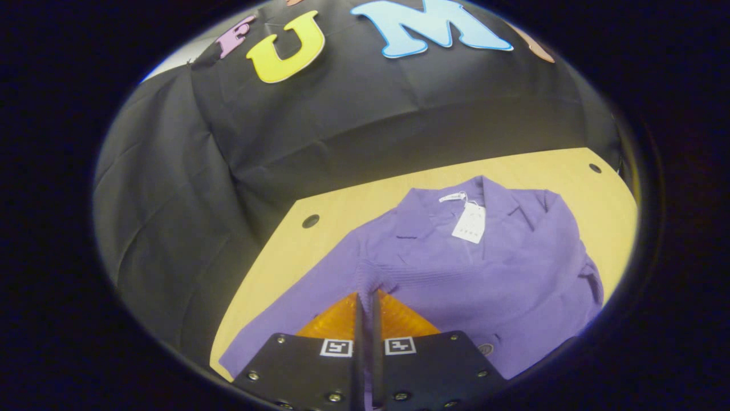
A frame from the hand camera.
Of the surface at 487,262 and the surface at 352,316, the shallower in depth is the surface at 352,316.
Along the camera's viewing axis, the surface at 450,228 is 266 millimeters out.
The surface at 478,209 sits 270 millimeters from the camera.
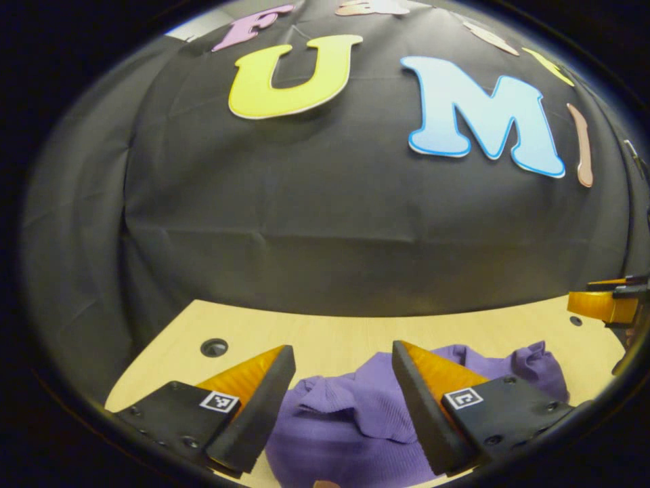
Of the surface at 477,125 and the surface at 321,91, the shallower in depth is the surface at 477,125.
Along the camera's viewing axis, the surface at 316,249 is 430 millimeters out.
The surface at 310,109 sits 361 millimeters from the camera.
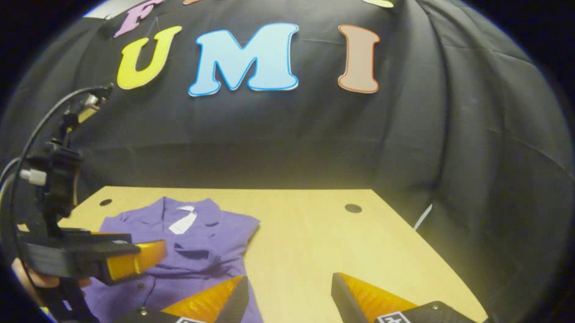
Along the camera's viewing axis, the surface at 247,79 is 568 millimeters out.
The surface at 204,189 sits 640 millimeters from the camera.
